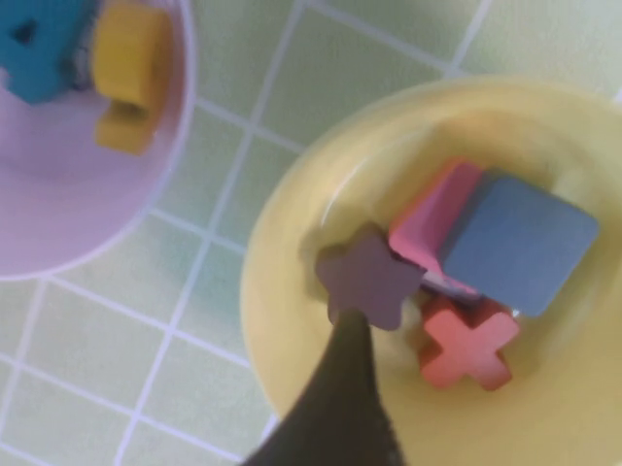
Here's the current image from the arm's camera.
[request] Check: the red cross near (x=466, y=345) nearer than 0.08 m to camera?
[reply] No
[request] Check: the brown star near (x=368, y=277) nearer than 0.3 m to camera?
[reply] Yes
[request] Check: the bowl near (x=283, y=243) nearer than 0.4 m to camera?
[reply] Yes
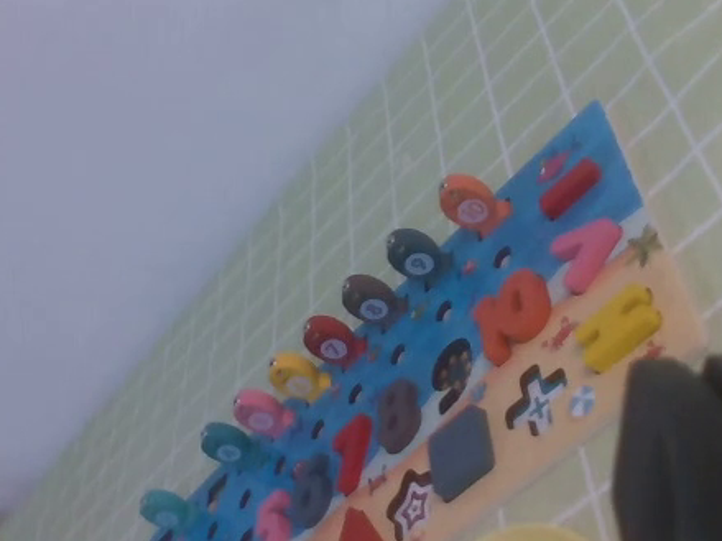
[request] Check: the spot at (x=510, y=92) nearer than 1 m to camera?
[reply] Yes
[request] Check: the spot at (x=430, y=288) nearer than 1.3 m to camera?
[reply] Yes
[request] Check: the spot at (x=188, y=344) nearer than 0.4 m to camera?
[reply] No
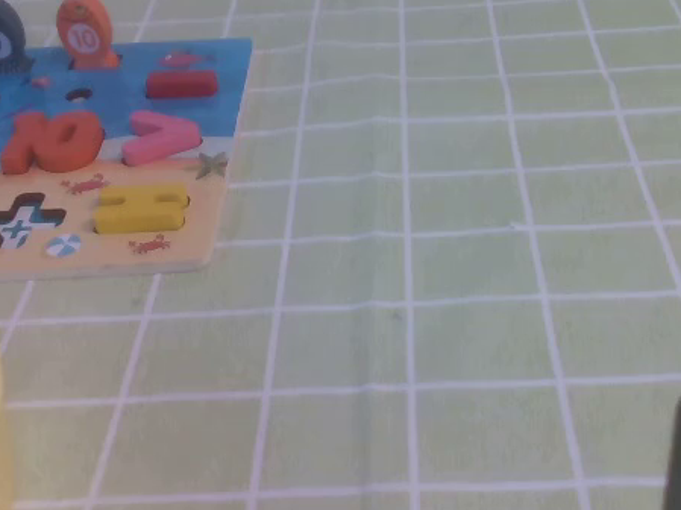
[request] Check: the spot at (x=12, y=301) nearer than 0.72 m to camera?
[reply] Yes
[request] Check: the spot at (x=270, y=263) nearer than 0.15 m to camera?
[reply] No
[request] Check: the spot at (x=602, y=410) nearer than 0.5 m to camera?
[reply] Yes
